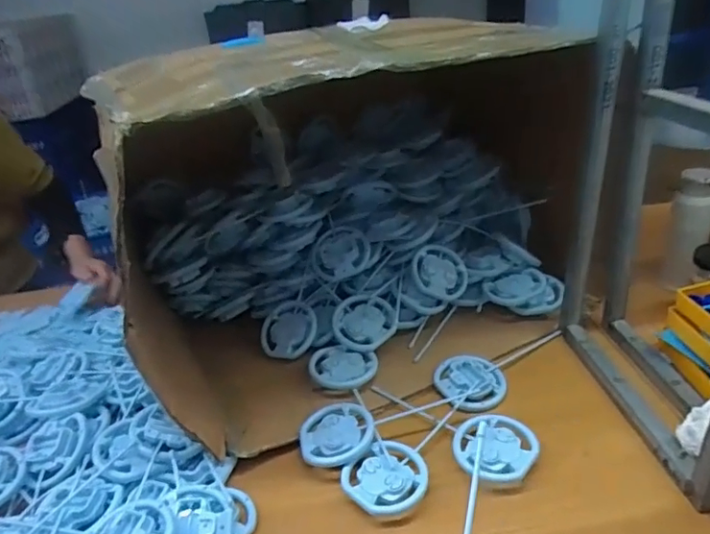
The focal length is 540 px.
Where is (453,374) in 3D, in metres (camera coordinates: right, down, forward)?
(0.145, 0.158, 0.790)

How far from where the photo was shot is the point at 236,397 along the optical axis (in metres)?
0.81

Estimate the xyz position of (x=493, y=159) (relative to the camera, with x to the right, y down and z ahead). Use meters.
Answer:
(0.259, -0.200, 1.002)

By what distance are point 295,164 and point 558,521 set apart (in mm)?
762

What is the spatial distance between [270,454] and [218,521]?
129 mm

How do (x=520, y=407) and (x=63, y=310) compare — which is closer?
(x=520, y=407)

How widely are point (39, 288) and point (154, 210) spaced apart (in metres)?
0.59

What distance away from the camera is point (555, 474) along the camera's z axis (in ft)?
2.09

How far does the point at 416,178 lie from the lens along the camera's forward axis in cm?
103.4

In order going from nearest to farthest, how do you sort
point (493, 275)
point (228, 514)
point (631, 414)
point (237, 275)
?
point (228, 514) → point (631, 414) → point (493, 275) → point (237, 275)

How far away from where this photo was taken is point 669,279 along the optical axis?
2.982 ft

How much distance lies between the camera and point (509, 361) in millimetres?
829

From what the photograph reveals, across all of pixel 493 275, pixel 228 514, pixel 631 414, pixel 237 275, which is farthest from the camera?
pixel 237 275

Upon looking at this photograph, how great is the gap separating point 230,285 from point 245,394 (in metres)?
0.27

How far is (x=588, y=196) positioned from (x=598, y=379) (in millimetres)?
258

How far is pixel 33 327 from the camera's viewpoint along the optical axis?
1114mm

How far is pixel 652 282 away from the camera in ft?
3.08

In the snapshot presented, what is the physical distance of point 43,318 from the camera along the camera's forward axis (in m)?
1.13

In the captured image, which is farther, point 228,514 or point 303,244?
point 303,244

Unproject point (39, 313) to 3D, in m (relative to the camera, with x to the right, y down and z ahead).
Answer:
(-0.673, 0.099, 1.143)

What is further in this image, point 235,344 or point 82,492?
point 235,344

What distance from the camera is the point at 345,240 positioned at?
926 millimetres

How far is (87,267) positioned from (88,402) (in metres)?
0.42
